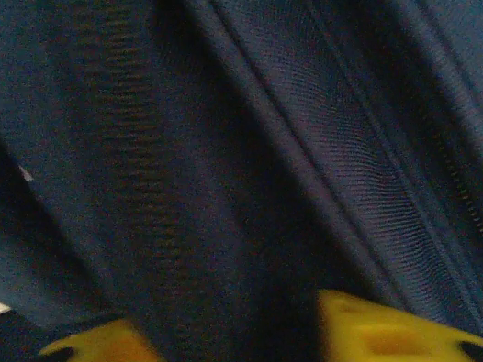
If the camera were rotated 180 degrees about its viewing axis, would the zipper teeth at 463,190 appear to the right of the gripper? no
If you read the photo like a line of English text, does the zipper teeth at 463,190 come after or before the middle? after
